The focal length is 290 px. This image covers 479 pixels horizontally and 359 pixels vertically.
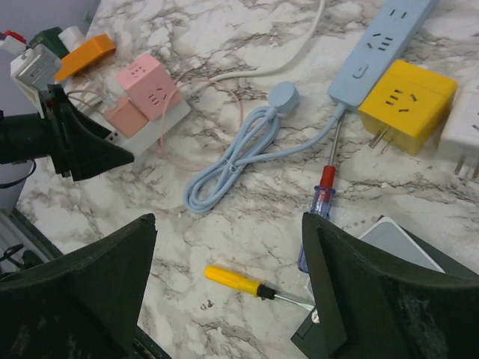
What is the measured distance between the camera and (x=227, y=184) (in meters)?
0.382

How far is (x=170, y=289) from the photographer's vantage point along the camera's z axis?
41.9cm

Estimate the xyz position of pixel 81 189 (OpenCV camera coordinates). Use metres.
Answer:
(-0.318, 0.016, 0.576)

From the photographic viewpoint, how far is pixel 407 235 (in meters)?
0.251

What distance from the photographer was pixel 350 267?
0.277ft

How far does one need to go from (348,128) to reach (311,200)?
0.095m

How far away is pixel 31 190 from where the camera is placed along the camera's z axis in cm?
67.1

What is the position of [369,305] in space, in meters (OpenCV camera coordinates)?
(0.032, 0.031, 0.073)

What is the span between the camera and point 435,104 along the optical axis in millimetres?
250

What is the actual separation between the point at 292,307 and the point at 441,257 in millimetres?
160

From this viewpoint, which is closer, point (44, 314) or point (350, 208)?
point (44, 314)

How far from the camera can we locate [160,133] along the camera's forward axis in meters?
0.439

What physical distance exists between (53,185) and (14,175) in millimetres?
174

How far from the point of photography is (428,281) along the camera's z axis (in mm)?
63

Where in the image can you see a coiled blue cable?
[232, 161]

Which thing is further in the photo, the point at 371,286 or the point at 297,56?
the point at 297,56

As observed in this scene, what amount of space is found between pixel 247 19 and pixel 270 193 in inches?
11.11

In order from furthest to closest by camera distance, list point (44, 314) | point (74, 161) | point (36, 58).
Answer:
point (74, 161)
point (36, 58)
point (44, 314)
